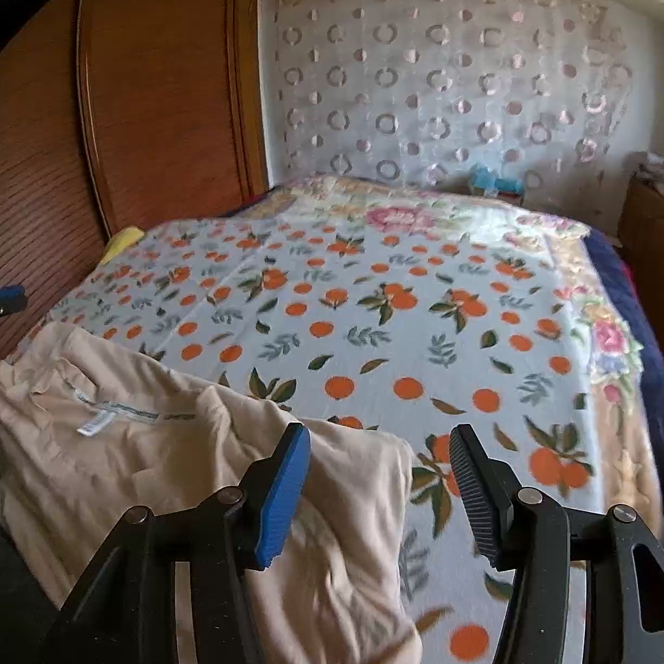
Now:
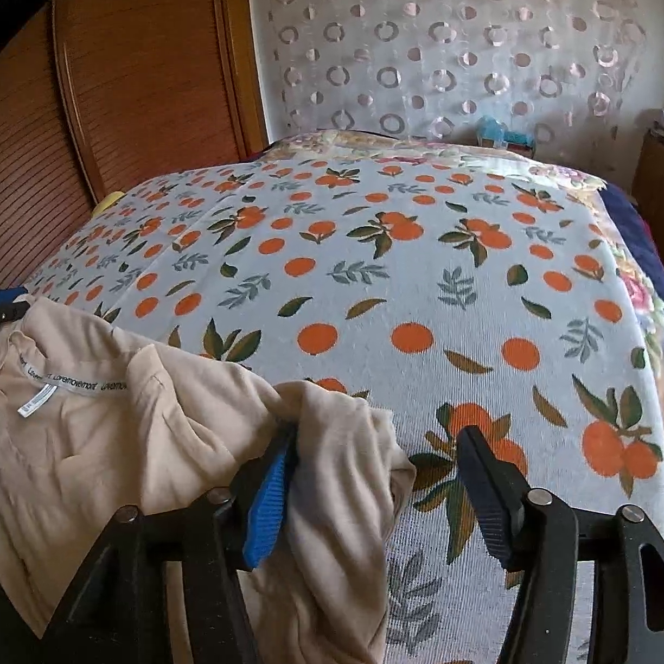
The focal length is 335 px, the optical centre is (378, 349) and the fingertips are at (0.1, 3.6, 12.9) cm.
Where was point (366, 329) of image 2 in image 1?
[375, 381]
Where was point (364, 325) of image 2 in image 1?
[373, 378]
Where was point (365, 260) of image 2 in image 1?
[373, 326]
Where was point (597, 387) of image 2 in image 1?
[544, 423]
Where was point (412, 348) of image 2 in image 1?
[408, 396]
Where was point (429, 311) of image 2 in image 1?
[421, 368]
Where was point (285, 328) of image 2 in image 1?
[314, 378]
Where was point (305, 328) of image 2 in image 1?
[329, 379]
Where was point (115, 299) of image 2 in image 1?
[158, 342]
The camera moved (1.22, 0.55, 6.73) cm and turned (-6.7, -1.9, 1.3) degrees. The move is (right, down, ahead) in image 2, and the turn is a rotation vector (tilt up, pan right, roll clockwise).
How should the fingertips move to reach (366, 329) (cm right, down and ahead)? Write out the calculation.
Match in image 1: (375, 381)
Lens distortion: small
Without the rotation = (375, 381) rotated by (6.7, 1.9, -1.3) degrees = (386, 342)
Disparity in x = 386 - 366 = 20 px
Pixels from centre = 386 - 378 = 8 px
Depth = (focal length * move right - pixels from centre * move ahead) / disparity = (335 * 1.22 - 8 * 6.73) / 20 = (408.7 - 53.84) / 20 = 354.86 / 20 = 17.7 cm
Right of the camera = (x - centre x) * depth / focal length = (366 - 378) * 17.7 / 335 = -0.6 cm
Down from the camera = (y - centre y) * depth / focal length = (329 - 349) * 17.7 / 335 = -1.1 cm
Offset = (right, down, depth) - fingertips = (-0.6, -1.1, 17.7) - (0.1, 3.6, 12.9) = (-0.7, -4.7, 4.8) cm
Between the fingers? no
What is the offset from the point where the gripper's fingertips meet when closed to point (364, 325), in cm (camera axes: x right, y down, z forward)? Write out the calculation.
Match in image 1: (373, 378)
Lens distortion: small
Without the rotation = (373, 378) rotated by (6.7, 1.9, -1.3) degrees = (384, 339)
Disparity in x = 384 - 364 = 20 px
Pixels from centre = 384 - 378 = 6 px
Depth = (focal length * move right - pixels from centre * move ahead) / disparity = (335 * 1.22 - 6 * 6.73) / 20 = (408.7 - 40.38) / 20 = 368.32 / 20 = 18.4 cm
Right of the camera = (x - centre x) * depth / focal length = (364 - 378) * 18.4 / 335 = -0.8 cm
Down from the camera = (y - centre y) * depth / focal length = (325 - 349) * 18.4 / 335 = -1.3 cm
Offset = (right, down, depth) - fingertips = (-0.8, -1.3, 18.4) - (0.1, 3.6, 12.9) = (-0.9, -4.9, 5.5) cm
Between the fingers? no
